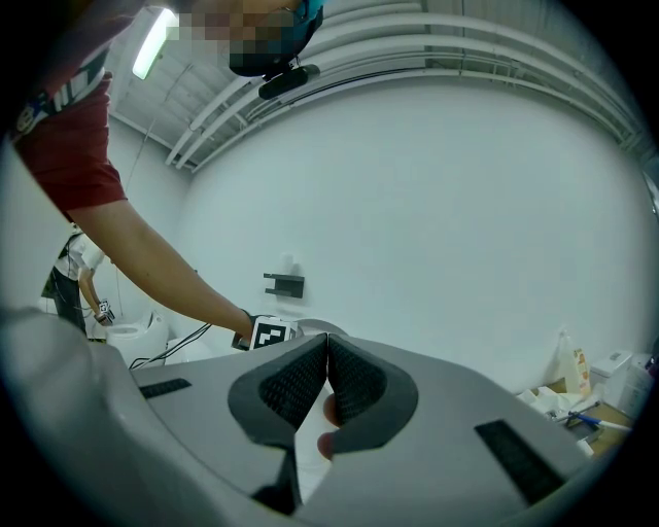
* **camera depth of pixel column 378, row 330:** 51.7 cm.
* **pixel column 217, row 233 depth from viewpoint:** 104.3 cm.
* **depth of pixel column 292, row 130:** 98.6 cm.
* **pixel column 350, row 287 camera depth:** 59.0 cm.
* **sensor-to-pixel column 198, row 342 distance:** 66.5 cm.
